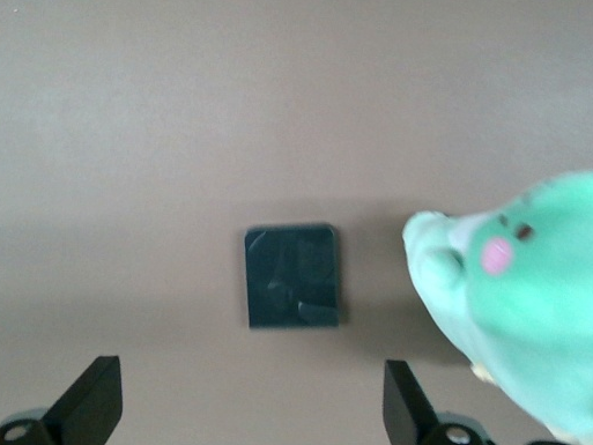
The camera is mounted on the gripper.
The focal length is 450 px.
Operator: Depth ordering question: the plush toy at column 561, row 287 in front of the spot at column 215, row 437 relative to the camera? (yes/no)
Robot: Yes.
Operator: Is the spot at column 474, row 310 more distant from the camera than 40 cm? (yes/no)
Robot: No.
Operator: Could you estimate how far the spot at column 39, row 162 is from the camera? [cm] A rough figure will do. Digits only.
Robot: 37
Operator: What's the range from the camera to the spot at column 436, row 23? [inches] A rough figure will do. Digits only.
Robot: 13
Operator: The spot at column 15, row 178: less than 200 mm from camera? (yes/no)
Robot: No.
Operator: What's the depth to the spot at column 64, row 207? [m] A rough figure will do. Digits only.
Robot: 0.37
